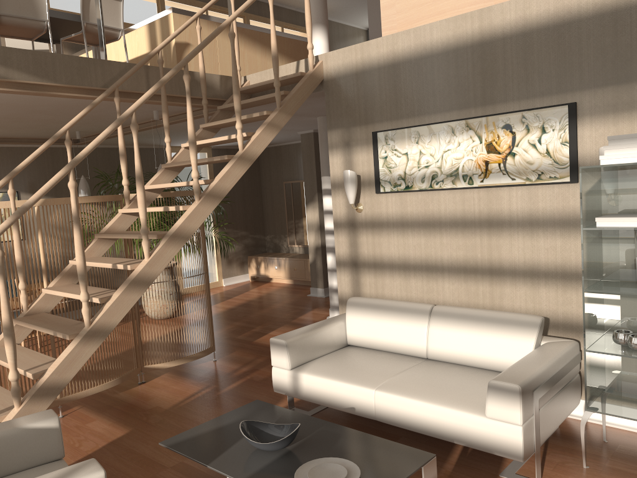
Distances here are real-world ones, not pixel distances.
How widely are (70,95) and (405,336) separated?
3.04 m

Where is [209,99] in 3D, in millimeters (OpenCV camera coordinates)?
(-1004, -1292, 5103)

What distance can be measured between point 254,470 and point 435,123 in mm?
2643

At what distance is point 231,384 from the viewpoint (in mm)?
4603

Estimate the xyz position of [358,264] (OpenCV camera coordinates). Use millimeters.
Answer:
(332, 217, 4643)

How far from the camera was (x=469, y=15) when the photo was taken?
3.75 m

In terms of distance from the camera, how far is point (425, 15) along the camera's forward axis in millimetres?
4181

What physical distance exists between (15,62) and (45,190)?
56.8 inches

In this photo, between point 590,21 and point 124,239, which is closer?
point 590,21

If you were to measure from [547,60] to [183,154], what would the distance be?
2.91 metres

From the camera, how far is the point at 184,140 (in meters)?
8.00

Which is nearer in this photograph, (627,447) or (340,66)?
(627,447)

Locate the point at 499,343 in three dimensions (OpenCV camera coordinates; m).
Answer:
(1.10, 0.64, 3.35)

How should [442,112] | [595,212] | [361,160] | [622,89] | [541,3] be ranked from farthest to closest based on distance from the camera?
[361,160] → [442,112] → [541,3] → [622,89] → [595,212]

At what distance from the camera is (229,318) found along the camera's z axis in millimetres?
7035

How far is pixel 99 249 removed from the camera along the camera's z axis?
13.7 ft

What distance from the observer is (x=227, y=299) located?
8378 millimetres

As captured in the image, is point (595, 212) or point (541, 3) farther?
point (541, 3)

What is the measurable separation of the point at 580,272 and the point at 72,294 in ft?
10.6

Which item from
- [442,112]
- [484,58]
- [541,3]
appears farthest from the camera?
[442,112]

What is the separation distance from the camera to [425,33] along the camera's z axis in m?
3.98

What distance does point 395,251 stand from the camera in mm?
4370

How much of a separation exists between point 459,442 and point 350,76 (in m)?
2.90
